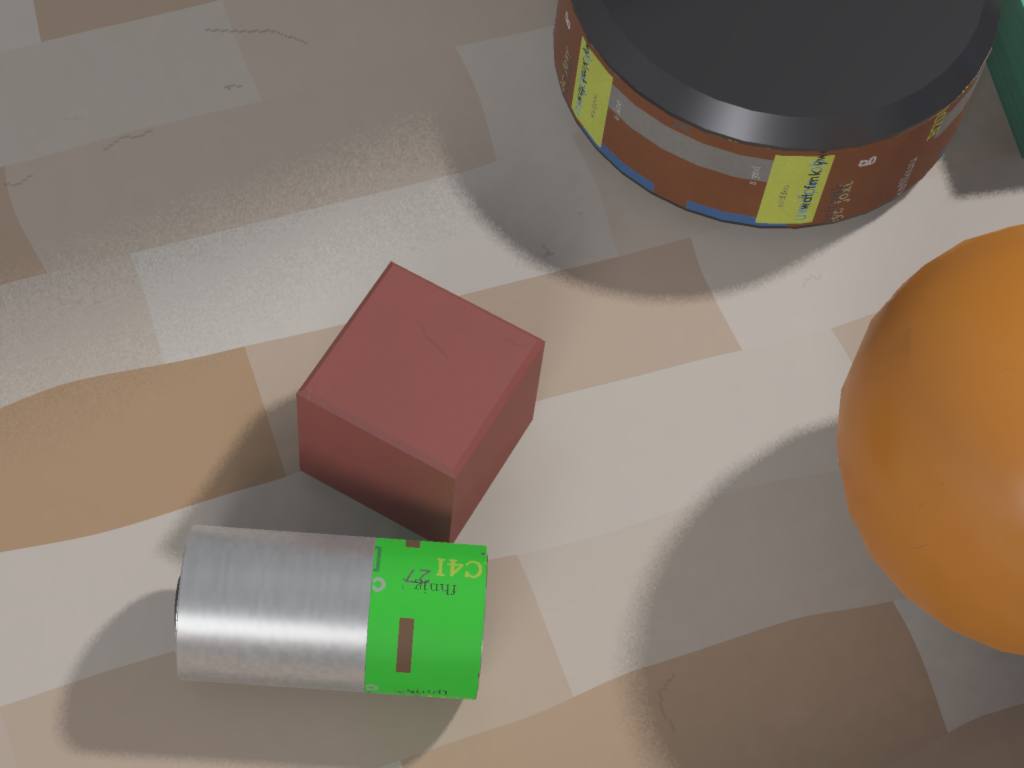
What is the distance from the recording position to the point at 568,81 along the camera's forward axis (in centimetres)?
41.1

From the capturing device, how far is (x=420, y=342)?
1.169ft

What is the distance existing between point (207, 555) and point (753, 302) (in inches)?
4.81

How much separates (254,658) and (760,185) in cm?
13.2

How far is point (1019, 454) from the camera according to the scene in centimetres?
31.9

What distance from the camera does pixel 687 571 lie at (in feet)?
1.224

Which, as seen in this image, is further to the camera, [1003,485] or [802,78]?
[802,78]

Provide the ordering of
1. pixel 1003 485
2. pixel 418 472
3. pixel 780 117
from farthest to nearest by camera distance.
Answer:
pixel 780 117
pixel 418 472
pixel 1003 485

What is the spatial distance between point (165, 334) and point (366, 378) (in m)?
0.055

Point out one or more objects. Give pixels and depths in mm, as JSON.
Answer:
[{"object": "battery", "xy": [331, 612], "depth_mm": 338}]

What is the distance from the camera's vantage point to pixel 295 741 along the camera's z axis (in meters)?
0.353

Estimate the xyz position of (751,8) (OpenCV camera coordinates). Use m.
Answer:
(0.045, -0.071, 0.392)

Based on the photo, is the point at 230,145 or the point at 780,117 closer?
the point at 780,117

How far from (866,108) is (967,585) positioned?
9.7 centimetres

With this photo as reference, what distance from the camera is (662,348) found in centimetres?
39.5

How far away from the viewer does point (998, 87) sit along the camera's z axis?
16.89 inches

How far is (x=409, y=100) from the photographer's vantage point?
0.419m

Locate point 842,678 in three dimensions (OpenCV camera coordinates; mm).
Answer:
(58, 52, 365)
